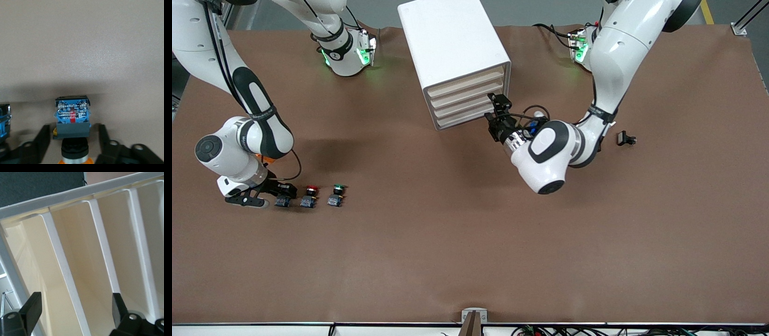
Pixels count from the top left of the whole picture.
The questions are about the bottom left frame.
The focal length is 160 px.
Question: from the fingertips, is the drawer fronts at column 118, row 246 under 9cm away
Answer: No.

